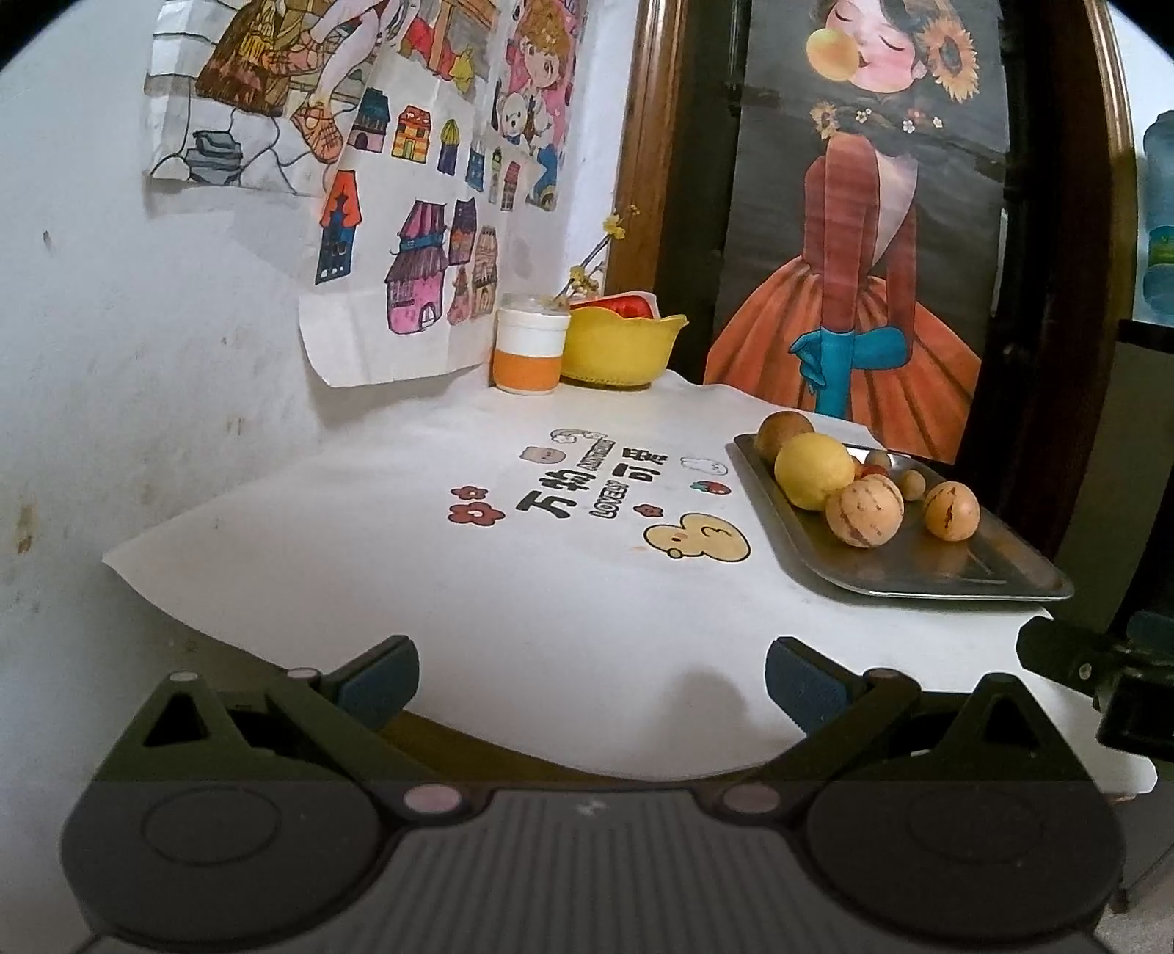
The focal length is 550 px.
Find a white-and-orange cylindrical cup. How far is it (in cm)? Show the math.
Position in the image: (532, 326)
Opposite edges: (495, 341), (563, 348)
Size in the image = sqrt((563 - 495)^2 + (348 - 341)^2) = 68 px
Actual size ≈ 7.7 cm
Depth = focal length * actual size / size in the image = 550 * 7.7 / 68 = 62.3 cm
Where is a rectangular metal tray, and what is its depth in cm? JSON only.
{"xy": [915, 564], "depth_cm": 29.8}
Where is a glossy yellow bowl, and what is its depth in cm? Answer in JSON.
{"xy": [609, 349], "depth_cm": 64.1}
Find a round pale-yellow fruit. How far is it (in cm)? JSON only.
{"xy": [813, 465], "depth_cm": 34.9}
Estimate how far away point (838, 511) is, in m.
0.309
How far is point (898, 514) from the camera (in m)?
0.299
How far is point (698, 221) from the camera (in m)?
0.926
